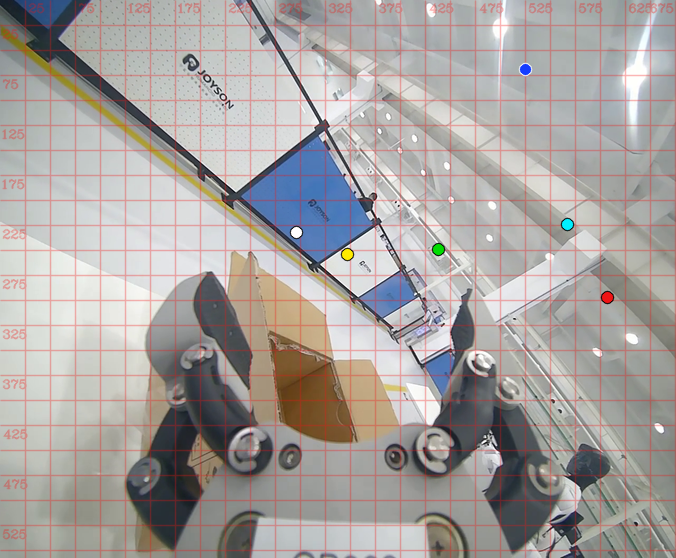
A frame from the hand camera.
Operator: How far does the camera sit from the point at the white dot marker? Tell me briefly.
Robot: Somewhere near 3.04 metres.
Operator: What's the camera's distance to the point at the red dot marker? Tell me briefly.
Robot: About 6.51 metres from the camera.
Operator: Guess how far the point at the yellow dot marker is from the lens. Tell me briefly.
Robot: It's about 3.71 metres away.
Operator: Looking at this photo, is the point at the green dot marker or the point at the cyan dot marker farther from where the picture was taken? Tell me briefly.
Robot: Farther: the point at the green dot marker
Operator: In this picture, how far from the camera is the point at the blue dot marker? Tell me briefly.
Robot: Depth: 6.15 metres.
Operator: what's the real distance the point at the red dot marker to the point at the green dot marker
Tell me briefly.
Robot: Just about 4.95 metres.
